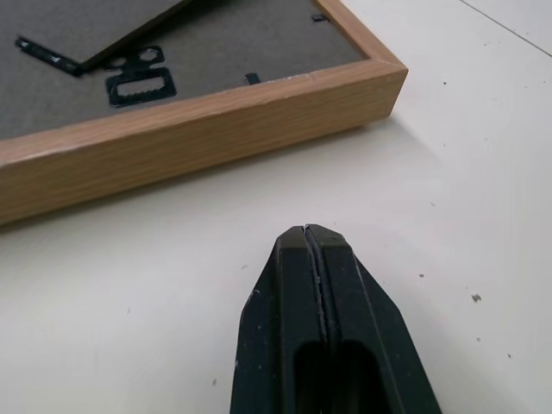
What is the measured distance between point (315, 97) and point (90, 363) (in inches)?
4.17

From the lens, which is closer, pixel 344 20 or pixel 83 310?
pixel 83 310

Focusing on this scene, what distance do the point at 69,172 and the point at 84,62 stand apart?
0.153 ft

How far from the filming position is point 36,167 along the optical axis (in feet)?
0.321

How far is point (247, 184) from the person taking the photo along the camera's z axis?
0.125m

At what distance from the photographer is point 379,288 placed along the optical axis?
0.227 ft

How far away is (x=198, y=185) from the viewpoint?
0.401 ft

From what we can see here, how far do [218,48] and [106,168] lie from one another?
0.213ft

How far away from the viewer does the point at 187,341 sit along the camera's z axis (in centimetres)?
9.1

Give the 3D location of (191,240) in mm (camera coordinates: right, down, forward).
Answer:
(-26, 11, 111)

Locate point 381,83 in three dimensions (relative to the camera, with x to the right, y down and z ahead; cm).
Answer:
(4.1, -4.6, 12.7)

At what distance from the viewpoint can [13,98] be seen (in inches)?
4.47

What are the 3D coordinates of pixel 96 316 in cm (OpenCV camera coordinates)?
(-4.9, 3.1, 9.5)

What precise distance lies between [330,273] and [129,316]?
0.061 meters

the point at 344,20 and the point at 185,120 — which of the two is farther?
the point at 344,20

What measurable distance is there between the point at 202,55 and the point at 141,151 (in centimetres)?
4.9

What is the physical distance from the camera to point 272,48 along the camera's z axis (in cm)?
13.3

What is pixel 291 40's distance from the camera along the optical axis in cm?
13.7

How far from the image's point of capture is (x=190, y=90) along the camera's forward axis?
0.388ft

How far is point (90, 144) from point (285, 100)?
6.3 centimetres
